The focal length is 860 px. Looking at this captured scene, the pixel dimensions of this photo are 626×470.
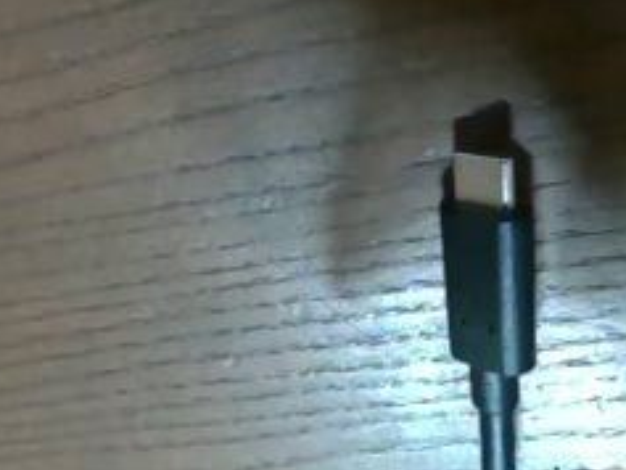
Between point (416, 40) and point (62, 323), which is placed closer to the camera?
point (416, 40)

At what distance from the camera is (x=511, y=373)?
111mm

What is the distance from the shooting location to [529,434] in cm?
12.1

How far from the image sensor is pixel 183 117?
0.370 ft

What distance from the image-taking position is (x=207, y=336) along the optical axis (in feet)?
0.417

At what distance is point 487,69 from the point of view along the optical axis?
0.101 metres

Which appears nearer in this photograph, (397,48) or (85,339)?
(397,48)

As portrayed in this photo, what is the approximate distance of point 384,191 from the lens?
0.111 meters

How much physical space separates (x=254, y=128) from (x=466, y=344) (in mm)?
39

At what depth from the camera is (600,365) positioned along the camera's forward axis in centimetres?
11.3

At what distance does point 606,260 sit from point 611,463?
0.032m

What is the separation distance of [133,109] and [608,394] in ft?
0.244

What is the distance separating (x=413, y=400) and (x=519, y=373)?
1.8cm

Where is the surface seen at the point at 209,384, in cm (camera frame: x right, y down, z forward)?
(-1.5, 2.3, 13.1)

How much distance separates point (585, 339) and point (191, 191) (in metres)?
0.056

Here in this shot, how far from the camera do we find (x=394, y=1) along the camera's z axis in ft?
0.328

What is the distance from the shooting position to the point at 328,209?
11.4 centimetres

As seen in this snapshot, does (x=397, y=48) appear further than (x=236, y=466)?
No

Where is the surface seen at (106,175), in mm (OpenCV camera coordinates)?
(-28, -8, 120)

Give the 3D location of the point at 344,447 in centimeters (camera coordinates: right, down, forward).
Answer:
(0.5, 3.2, 13.0)

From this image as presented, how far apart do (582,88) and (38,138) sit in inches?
2.84
